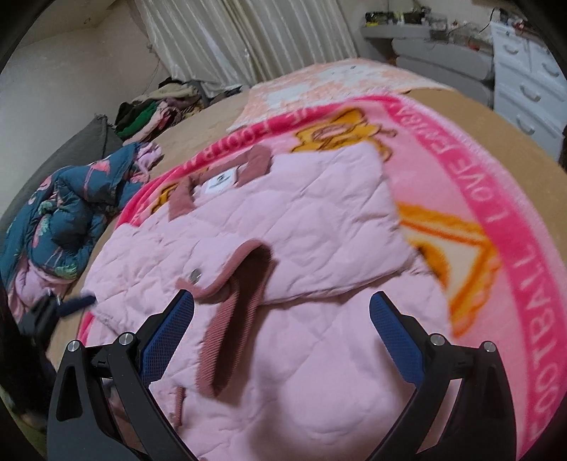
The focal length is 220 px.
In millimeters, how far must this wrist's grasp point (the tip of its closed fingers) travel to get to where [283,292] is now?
60

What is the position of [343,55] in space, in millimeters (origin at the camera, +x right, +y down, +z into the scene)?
(701, -2032, 1799)

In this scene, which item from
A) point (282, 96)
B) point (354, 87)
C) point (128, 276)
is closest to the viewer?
point (128, 276)

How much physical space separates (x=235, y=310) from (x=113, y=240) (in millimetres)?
314

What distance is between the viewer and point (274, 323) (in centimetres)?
18.7

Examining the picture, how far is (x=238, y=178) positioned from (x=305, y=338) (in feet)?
0.999

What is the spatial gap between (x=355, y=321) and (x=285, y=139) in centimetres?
42.6

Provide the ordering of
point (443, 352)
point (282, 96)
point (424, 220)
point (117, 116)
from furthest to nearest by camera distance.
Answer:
point (117, 116) > point (282, 96) > point (424, 220) > point (443, 352)

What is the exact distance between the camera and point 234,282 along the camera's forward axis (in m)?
0.172

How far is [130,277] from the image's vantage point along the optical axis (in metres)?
0.240

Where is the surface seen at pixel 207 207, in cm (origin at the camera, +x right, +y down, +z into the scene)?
(-10.9, -3.6, 30.4)

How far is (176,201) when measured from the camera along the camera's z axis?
1.304 feet

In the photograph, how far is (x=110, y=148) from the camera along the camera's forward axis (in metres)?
1.402

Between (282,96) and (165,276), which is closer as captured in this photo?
(165,276)

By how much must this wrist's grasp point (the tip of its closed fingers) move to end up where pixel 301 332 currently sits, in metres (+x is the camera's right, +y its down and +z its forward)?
(0.016, 0.049, 0.044)

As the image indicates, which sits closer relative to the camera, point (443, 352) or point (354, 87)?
point (443, 352)

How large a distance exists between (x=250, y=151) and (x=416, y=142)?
12.74 inches

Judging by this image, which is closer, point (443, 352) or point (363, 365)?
point (443, 352)

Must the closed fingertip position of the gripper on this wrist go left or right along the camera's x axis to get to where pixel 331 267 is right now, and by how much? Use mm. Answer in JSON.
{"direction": "right", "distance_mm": 41}

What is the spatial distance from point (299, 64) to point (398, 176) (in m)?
2.459

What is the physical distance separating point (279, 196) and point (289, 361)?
0.178m

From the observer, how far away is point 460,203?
0.671 feet

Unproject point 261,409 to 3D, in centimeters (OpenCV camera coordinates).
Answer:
(-1.8, 15.2, 14.1)

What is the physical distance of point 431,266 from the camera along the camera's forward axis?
0.180 m

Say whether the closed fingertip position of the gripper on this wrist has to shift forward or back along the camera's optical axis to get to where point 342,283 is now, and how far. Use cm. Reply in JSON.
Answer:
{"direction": "forward", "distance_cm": 4.4}

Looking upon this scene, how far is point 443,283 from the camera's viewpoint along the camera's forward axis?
0.540 ft

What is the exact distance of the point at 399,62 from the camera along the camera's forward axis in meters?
1.289
